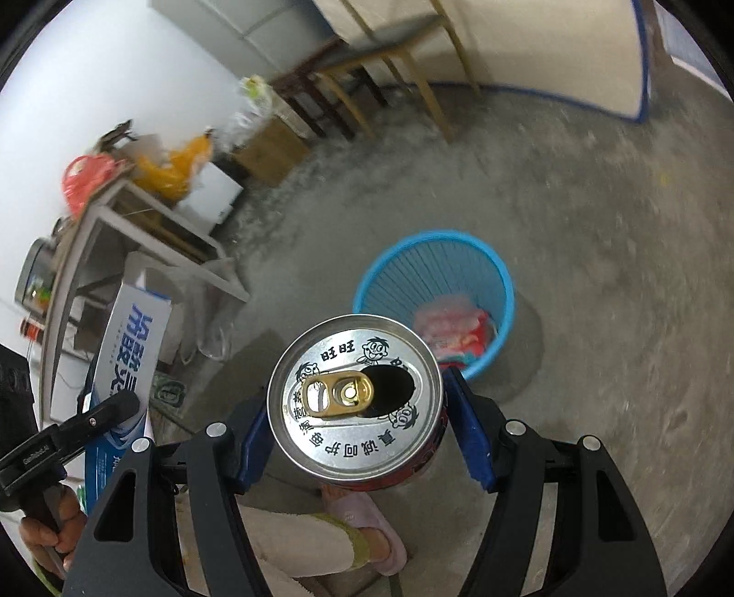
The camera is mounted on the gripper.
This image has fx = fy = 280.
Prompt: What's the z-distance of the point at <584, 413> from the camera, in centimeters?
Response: That's 37.2 cm.

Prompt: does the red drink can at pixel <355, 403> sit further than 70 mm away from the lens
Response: Yes.

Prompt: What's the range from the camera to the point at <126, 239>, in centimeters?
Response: 126.0 cm.

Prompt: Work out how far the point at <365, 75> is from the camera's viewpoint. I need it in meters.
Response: That's 0.977 m.

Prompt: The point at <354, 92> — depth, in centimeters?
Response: Its depth is about 134.2 cm.

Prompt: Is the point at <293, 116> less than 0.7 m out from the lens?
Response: No.

